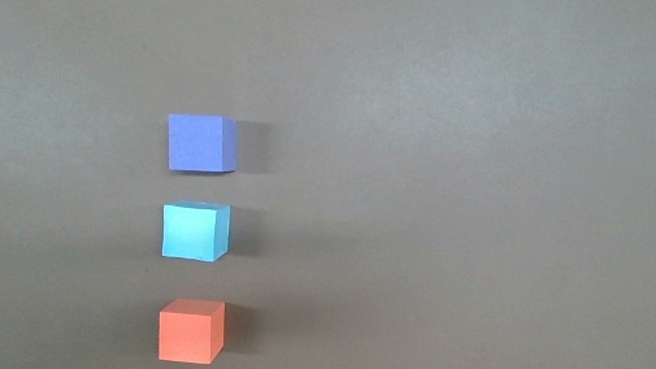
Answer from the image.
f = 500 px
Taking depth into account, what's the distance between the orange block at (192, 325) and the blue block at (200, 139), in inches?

Approx. 8.4 in

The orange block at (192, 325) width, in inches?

Approx. 2.9 in

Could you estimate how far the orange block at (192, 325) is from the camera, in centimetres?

Approx. 58.5 cm

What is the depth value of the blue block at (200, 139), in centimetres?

Approx. 54.4 cm

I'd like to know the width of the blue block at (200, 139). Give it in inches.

Approx. 2.9 in

